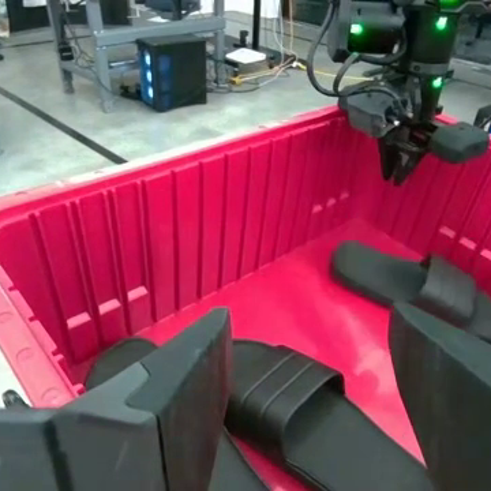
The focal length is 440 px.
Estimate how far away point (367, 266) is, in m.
0.60
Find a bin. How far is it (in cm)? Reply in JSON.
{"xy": [97, 259], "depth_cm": 40.4}
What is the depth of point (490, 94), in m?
4.33
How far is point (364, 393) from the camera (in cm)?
48.2
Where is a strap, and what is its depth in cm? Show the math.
Position in the image: (445, 299)
Edges: (425, 279), (473, 305)
Apparent span = √((473 − 425)² + (305 − 279)²) = 55 px
Real span ≈ 6.8 cm
Distance from the camera = focal length × real span / apparent span = 440 × 6.8 / 55 = 54.4 cm
